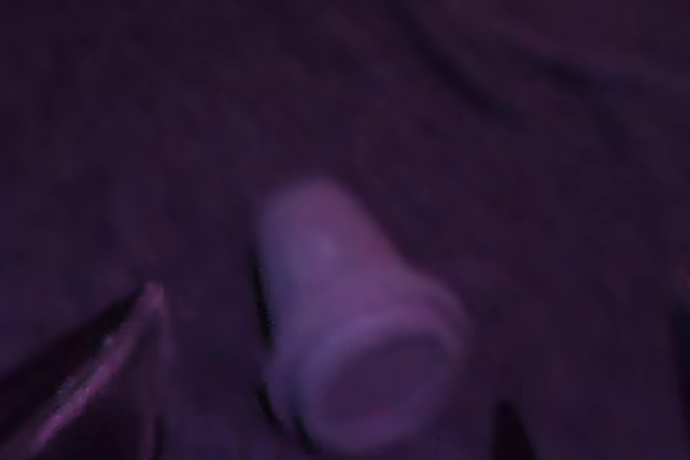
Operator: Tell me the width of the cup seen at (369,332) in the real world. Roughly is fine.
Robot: Maybe 0.04 m.
